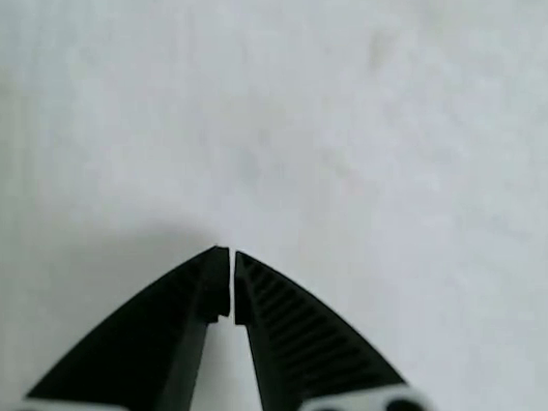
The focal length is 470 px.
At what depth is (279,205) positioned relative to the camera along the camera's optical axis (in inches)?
5.50

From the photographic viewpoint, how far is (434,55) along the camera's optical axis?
0.465 feet

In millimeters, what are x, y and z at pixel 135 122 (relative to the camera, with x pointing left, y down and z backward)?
(43, -26, -143)

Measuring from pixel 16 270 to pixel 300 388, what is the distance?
102 millimetres

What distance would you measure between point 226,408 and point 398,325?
54 millimetres

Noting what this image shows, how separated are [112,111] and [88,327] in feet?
0.218

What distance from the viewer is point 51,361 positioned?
13.9cm

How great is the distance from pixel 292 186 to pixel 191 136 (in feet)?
0.115

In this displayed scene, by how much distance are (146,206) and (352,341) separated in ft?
0.247

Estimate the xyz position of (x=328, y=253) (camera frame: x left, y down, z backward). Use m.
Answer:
(-0.016, 0.014, -0.138)

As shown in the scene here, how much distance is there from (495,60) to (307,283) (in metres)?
0.086

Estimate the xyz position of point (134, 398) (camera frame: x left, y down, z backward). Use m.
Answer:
(0.024, 0.033, -0.081)

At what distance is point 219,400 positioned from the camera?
135 mm

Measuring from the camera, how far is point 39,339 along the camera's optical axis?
0.139m

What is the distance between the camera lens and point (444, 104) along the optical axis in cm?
14.0

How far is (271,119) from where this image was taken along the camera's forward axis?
0.142 metres

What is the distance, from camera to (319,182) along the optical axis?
0.459 feet

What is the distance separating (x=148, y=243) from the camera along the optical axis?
14.0 centimetres
